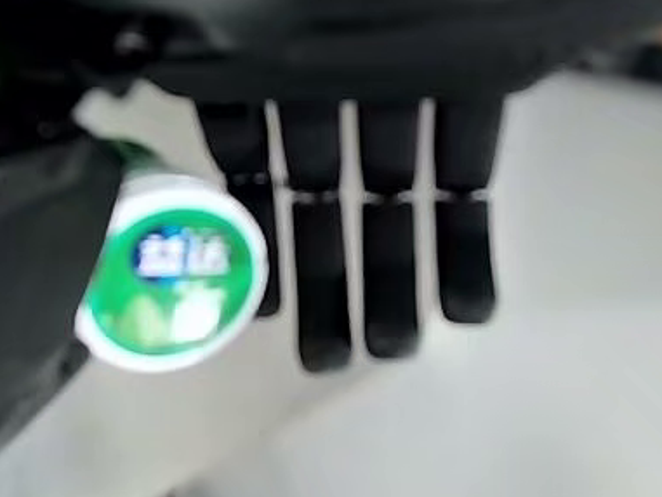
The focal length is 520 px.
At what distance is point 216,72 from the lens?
92 mm

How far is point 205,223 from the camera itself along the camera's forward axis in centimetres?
14.0

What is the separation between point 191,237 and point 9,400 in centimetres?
5.2

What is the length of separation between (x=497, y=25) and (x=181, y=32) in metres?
0.059

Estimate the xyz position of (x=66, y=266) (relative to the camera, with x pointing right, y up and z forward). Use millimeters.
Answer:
(-55, -3, 112)

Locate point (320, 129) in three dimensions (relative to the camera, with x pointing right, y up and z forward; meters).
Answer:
(-0.003, 0.023, 0.098)

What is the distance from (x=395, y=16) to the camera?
0.080 m

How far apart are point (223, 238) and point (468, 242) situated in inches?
2.56

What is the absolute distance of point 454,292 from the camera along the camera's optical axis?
12.5 cm

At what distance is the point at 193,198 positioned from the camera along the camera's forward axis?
137mm

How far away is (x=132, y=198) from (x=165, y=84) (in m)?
0.037

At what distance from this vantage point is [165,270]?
0.142 meters

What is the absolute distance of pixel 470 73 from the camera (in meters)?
0.077

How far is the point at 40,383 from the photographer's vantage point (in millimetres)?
127

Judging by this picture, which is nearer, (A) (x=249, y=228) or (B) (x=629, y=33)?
(B) (x=629, y=33)

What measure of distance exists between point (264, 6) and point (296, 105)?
0.019 metres

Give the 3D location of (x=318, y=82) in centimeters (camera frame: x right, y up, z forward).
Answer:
(-0.3, 2.7, 8.4)

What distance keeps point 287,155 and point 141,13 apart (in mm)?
36

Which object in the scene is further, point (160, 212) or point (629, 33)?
point (160, 212)

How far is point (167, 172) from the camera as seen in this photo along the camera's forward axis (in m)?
0.138
